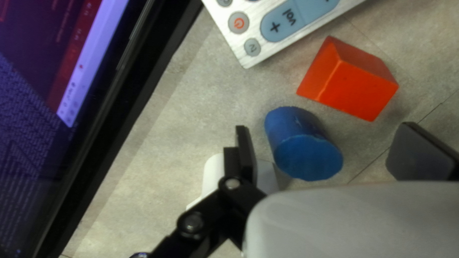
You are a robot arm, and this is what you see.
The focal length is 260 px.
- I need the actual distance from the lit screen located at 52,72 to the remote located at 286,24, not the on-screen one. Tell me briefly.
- ~139 mm
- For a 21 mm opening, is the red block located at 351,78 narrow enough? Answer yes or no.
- No.
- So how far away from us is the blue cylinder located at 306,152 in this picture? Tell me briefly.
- That's 149 mm.
